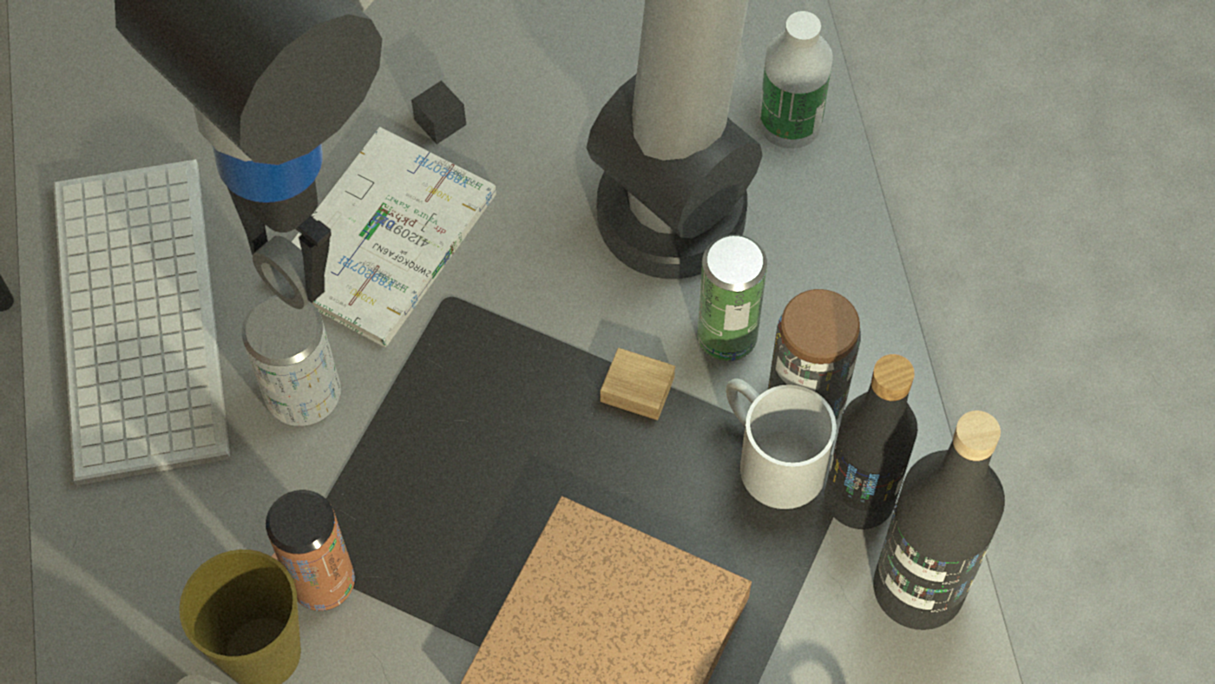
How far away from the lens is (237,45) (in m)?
1.05

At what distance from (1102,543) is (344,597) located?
1.06 metres

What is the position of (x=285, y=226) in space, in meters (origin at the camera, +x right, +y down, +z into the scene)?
(-0.203, -0.072, 1.238)

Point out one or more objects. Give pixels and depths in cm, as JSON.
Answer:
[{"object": "book", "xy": [393, 232], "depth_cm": 175.6}]

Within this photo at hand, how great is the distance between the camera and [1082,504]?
7.616ft

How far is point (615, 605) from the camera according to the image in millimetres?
1565

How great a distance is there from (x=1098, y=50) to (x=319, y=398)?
4.577 ft

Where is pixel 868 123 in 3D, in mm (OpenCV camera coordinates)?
(342, -286, 2573)

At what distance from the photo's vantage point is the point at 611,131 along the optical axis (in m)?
1.66

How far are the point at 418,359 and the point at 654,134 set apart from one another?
0.29 m

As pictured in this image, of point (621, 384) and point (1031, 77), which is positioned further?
point (1031, 77)

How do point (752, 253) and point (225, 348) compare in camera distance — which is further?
point (225, 348)

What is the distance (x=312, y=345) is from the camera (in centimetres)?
158.5

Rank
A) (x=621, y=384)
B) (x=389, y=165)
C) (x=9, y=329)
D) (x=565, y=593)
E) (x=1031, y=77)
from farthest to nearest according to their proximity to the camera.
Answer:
(x=1031, y=77) > (x=9, y=329) > (x=389, y=165) > (x=621, y=384) > (x=565, y=593)

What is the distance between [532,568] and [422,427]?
179 millimetres

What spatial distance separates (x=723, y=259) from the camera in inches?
63.13

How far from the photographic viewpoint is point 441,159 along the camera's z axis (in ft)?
5.88

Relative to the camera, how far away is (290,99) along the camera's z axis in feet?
3.54
